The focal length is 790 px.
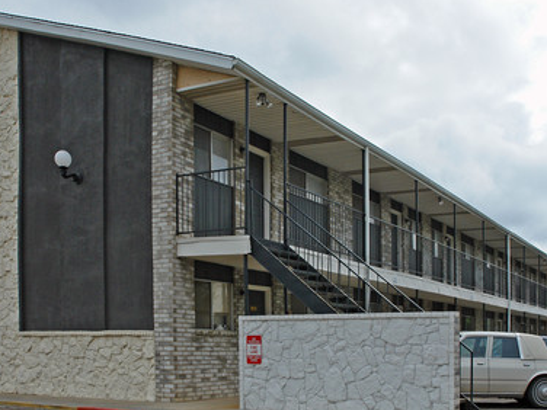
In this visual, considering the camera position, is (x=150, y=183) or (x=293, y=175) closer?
(x=150, y=183)

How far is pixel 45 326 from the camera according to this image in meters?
15.9

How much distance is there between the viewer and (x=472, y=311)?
112ft

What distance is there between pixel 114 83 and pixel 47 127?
1.93m

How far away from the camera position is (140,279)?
48.0 feet

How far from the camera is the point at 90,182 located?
15498 millimetres

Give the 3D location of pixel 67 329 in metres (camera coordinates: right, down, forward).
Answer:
(-4.08, 2.46, 15.52)

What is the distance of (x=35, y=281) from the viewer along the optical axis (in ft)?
52.9

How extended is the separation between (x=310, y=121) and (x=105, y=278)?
5453mm

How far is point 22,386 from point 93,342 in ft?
7.02

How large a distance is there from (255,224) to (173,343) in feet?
12.5

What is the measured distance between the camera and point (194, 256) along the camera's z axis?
47.2ft

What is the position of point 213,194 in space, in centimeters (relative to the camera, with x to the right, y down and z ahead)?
(-117, -21, 1533)

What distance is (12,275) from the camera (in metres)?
16.4

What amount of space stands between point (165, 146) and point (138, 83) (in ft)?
4.83

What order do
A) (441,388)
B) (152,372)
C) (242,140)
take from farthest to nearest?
(242,140) → (152,372) → (441,388)

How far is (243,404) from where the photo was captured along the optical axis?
1278 cm

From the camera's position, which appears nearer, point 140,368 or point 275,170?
point 140,368

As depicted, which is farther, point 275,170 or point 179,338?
point 275,170

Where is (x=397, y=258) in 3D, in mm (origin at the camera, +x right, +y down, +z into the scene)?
(3998, 1713, 25698)

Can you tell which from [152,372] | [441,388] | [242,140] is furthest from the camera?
[242,140]

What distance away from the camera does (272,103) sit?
1568 cm

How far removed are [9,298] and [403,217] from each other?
593 inches
